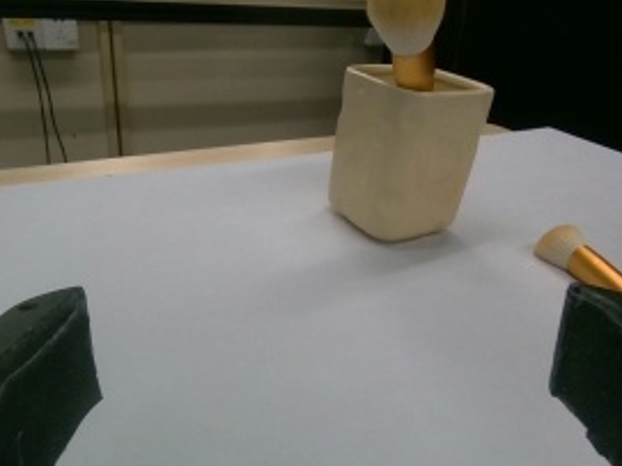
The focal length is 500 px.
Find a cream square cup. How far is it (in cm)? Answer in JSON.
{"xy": [407, 141], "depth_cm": 31.6}
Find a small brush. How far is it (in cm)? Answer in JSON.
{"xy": [561, 249], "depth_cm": 34.8}
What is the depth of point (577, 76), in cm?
100.6
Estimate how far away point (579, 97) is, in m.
1.007
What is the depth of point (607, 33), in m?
0.933
